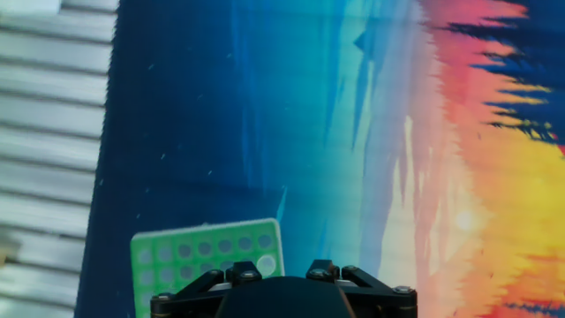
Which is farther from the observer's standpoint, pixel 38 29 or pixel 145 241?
pixel 38 29

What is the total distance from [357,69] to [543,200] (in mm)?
270

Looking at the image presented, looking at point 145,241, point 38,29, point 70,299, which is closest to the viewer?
point 145,241

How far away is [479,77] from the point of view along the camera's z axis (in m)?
0.489

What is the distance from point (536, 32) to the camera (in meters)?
0.495

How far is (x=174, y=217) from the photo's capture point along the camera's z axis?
1.545 feet

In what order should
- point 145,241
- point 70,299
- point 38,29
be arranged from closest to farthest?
point 145,241
point 70,299
point 38,29

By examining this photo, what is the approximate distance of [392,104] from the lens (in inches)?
19.11

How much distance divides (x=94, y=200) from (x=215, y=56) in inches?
8.81

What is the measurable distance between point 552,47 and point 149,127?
1.653 feet

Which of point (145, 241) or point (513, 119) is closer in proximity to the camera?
point (145, 241)

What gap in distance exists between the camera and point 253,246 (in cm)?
33.9

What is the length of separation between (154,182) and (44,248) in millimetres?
147

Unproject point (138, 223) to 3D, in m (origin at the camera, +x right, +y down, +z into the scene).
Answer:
(-0.174, 0.069, 0.470)

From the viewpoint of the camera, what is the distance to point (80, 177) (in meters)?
0.475

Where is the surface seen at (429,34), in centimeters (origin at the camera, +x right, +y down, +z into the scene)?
(17.7, -16.1, 49.4)

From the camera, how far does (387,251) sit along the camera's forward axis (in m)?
0.470

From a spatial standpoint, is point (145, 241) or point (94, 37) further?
point (94, 37)

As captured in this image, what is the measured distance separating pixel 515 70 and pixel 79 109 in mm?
532

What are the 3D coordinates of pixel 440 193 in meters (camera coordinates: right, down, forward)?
(0.184, 0.034, 0.476)

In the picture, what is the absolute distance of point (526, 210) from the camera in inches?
18.67

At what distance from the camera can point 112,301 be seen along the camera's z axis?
462mm

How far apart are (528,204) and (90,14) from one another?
1.896 ft
